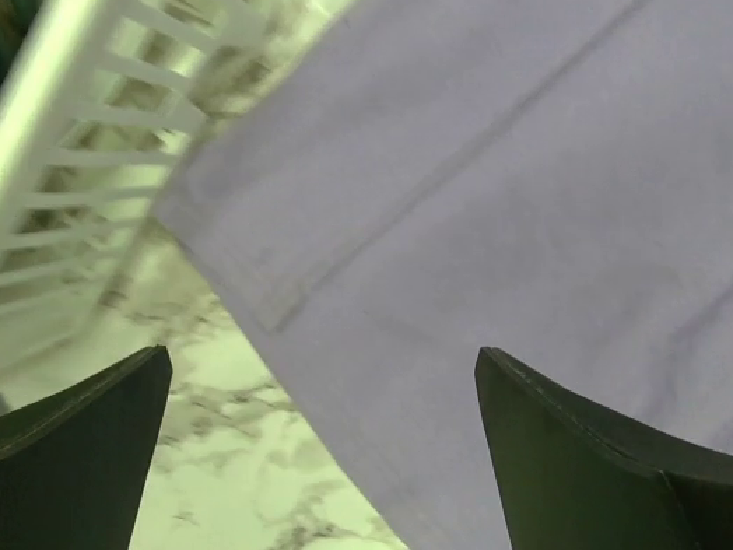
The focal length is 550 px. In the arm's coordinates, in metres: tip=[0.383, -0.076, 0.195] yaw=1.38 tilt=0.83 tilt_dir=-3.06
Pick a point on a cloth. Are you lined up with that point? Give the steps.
Cloth: at (526, 157)
Spot straight below the gripper: (419, 299)
Offset right in the image ≈ 0.057 m
Offset up in the image ≈ 0.077 m
Image right, in the arm's axes = (cos(yaw), sin(yaw)) = (cos(1.38), sin(1.38)) = (0.190, 0.982)
Image up, in the arm's axes = (-sin(yaw), cos(yaw)) = (-0.982, 0.190)
Move = offset right × image right + offset up × image up = 0.057 × (0.190, 0.982) + 0.077 × (-0.982, 0.190) = (-0.065, 0.071) m
New position = tip + move = (0.383, -0.076) + (-0.065, 0.071) = (0.318, -0.005) m
Distance to move = √((-0.065)² + 0.071²) = 0.096 m
Lined up (within 0.02 m)? 0.096 ≥ 0.02, so no
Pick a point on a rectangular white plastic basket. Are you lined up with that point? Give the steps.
Rectangular white plastic basket: at (69, 234)
Spot straight below the gripper: (419, 299)
Offset right in the image ≈ -0.160 m
Offset up in the image ≈ 0.036 m
Image right, in the arm's axes = (cos(yaw), sin(yaw)) = (cos(1.38), sin(1.38)) = (0.190, 0.982)
Image up, in the arm's axes = (-sin(yaw), cos(yaw)) = (-0.982, 0.190)
Move = offset right × image right + offset up × image up = -0.160 × (0.190, 0.982) + 0.036 × (-0.982, 0.190) = (-0.066, -0.150) m
New position = tip + move = (0.383, -0.076) + (-0.066, -0.150) = (0.317, -0.226) m
Distance to move = √((-0.066)² + (-0.150)²) = 0.164 m
Lined up (within 0.02 m)? 0.164 ≥ 0.02, so no
